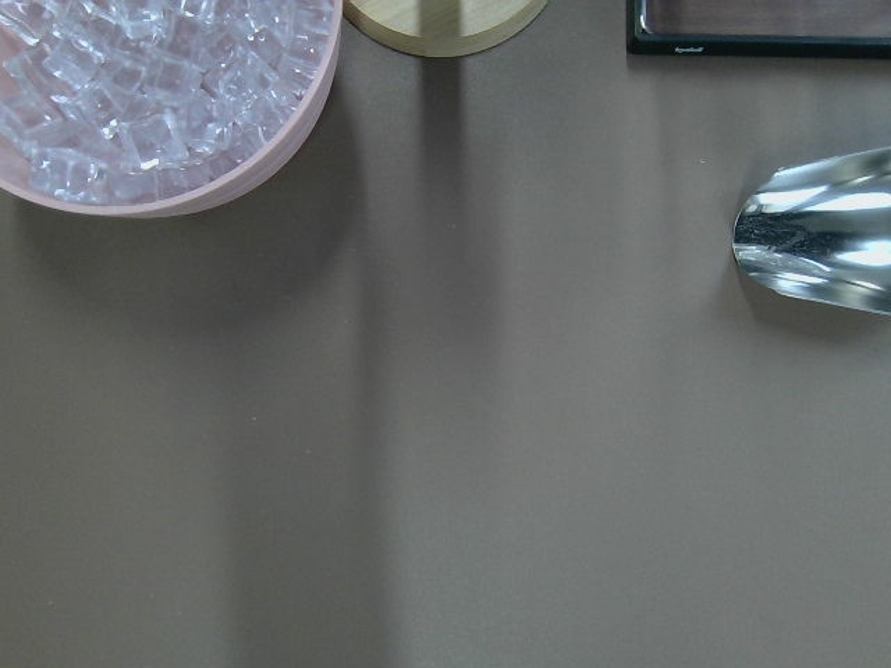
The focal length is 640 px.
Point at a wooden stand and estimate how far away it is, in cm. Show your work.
Position in the image: (435, 28)
Endpoints: (359, 28), (522, 28)
Size in the image = 522 - 359 = 163 px
Actual size: about 9.6 cm
Depth = focal length * actual size / size in the image = 640 * 9.6 / 163 = 37.7 cm
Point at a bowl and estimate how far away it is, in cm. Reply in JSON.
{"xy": [280, 149], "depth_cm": 29.1}
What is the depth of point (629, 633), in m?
0.360
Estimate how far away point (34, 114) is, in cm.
32.1
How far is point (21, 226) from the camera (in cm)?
37.5
